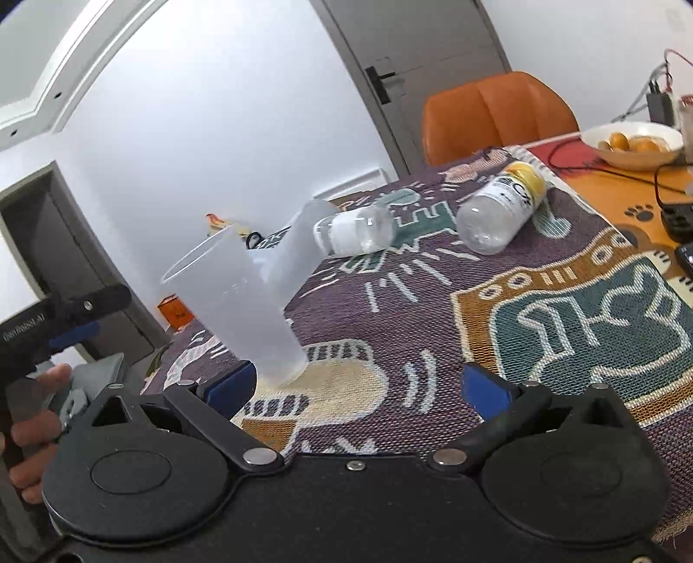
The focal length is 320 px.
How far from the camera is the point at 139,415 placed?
6.4 cm

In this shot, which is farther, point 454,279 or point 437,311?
point 454,279

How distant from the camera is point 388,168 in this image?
181.6 cm

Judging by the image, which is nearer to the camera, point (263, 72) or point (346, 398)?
point (346, 398)

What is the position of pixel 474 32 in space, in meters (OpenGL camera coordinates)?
(0.660, 1.411, -1.276)

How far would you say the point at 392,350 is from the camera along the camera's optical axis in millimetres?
275

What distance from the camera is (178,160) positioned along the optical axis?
1850mm

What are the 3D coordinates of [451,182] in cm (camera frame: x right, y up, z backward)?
(16.7, 18.3, -52.8)

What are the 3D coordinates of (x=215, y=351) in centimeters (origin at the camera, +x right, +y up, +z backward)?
(-19.5, -8.9, -41.3)

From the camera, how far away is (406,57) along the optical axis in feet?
4.674

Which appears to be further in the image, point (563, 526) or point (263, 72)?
point (263, 72)

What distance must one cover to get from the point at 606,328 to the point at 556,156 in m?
0.437

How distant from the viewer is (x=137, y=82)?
4.965ft

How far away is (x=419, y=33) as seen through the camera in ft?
4.367

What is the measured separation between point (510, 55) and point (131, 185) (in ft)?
8.770

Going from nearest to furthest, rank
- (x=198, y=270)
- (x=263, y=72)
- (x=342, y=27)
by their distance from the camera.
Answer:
(x=198, y=270) < (x=342, y=27) < (x=263, y=72)

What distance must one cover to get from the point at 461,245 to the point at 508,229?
0.249 ft

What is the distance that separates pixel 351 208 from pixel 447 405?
52.1 cm

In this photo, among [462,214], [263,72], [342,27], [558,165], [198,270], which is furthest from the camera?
[263,72]

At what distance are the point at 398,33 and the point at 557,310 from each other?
1.804m

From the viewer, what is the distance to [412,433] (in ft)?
0.665

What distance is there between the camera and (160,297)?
8.228ft

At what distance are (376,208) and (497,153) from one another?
31.7cm
